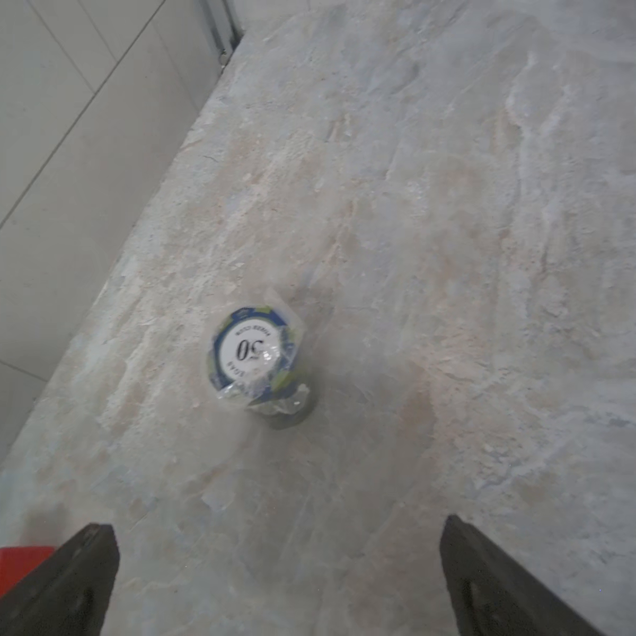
For alignment with the red block located at x=1, y=579, how should the TCP move sideways and vertically in the tool frame in metres? 0.122m to the left, 0.072m down
For the fingertips to meet the plastic-wrapped chip roll located at x=257, y=355, what sideways, vertical and forward/back shift is required in metres? 0.010m to the left, 0.017m up, 0.057m forward
The red block located at x=1, y=579 — how far ahead of the fingertips along the approach axis in metres? About 0.030m
